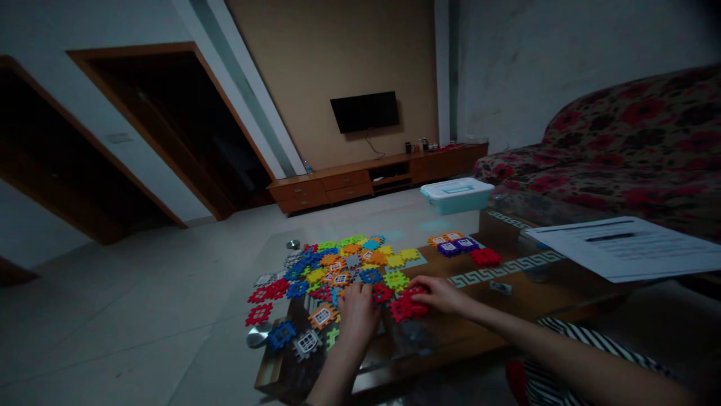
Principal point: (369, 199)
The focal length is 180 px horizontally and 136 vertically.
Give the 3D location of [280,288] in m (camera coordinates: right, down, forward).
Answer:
(-0.247, 0.327, 0.495)

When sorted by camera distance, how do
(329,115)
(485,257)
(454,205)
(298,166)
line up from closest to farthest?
(485,257)
(454,205)
(329,115)
(298,166)

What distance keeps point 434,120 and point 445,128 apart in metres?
0.213

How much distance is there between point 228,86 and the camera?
1.492 meters

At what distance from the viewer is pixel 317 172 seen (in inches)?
87.03

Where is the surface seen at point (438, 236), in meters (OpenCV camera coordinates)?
(0.231, 0.164, 0.598)

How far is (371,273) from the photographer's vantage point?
487 millimetres

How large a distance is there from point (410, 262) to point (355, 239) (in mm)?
219

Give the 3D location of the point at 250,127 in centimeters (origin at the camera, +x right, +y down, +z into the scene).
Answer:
(-116.2, -93.3, 173.7)

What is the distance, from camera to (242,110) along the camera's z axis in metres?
1.634

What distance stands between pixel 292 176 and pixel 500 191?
2.092 m

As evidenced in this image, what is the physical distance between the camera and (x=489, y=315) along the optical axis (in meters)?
0.269

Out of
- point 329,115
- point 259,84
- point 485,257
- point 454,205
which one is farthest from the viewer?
point 329,115

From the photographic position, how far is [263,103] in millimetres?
1646

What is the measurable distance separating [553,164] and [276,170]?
250.1 centimetres

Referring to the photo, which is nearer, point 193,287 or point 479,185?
point 479,185

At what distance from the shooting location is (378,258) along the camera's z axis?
0.533m

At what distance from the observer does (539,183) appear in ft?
3.323

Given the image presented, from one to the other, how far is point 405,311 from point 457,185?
64.2cm

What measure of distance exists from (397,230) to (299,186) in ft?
4.042

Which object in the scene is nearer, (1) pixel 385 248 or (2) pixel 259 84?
(1) pixel 385 248

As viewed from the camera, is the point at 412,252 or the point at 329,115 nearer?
the point at 412,252

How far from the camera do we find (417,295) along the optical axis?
350 millimetres
